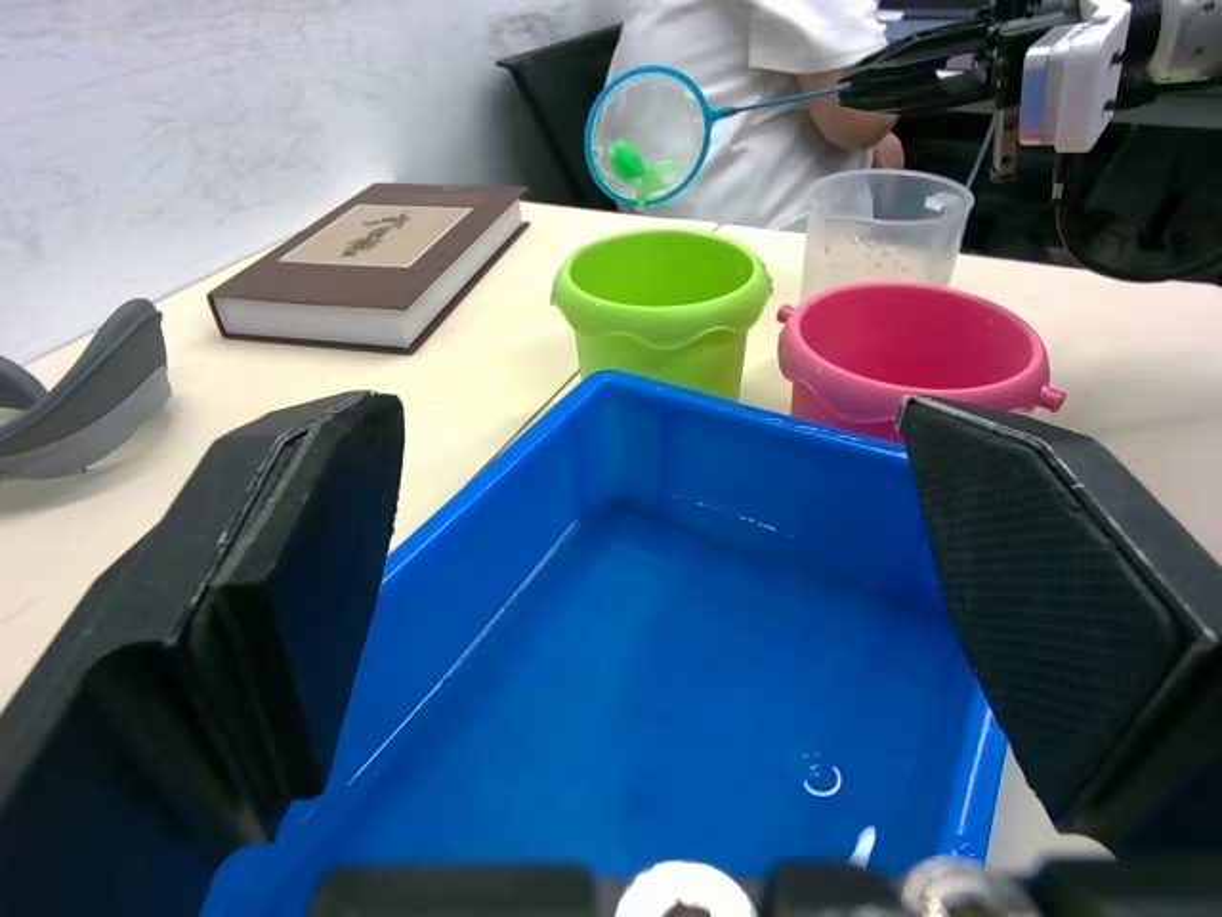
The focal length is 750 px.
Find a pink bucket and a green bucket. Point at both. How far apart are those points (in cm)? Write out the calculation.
Pink bucket: pixel (863, 344), depth ≈ 36.6 cm
Green bucket: pixel (631, 277), depth ≈ 43.4 cm
Difference in the image plane ≈ 12.2 cm
Depth difference = 43.4 - 36.6 = 6.8 cm
Distance = sqrt(difference in the image plane^2 + depth difference^2) = sqrt(12.2^2 + 6.8^2) = 14.0 cm
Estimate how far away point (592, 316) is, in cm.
35.1
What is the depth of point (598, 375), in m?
0.319
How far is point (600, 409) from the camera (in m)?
0.318
